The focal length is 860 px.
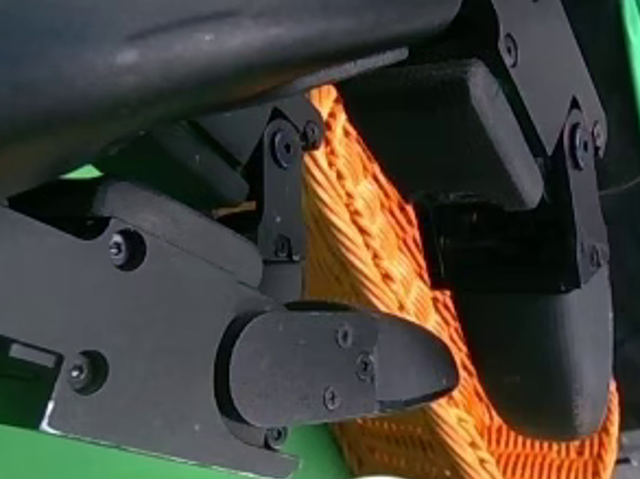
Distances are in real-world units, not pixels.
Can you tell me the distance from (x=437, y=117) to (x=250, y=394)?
4.2 cm

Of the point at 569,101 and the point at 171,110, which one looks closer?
the point at 171,110

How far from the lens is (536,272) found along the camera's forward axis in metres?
0.132

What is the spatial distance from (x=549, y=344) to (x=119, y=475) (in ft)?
0.742

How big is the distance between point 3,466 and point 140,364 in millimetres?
218

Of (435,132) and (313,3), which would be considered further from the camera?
(435,132)

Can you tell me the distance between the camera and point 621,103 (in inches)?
34.90

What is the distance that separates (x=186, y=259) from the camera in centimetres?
10.0

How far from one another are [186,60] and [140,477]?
0.940 ft

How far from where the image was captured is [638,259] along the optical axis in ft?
3.162

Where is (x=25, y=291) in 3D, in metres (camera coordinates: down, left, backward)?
(0.005, 0.026, -0.084)

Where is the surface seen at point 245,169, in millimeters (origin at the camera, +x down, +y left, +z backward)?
(-10, 10, -132)

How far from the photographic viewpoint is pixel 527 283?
13.3cm

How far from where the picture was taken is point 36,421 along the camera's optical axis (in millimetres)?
87

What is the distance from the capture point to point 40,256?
0.086 m

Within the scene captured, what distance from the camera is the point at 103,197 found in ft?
0.307

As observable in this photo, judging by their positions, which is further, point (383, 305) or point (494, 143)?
point (383, 305)
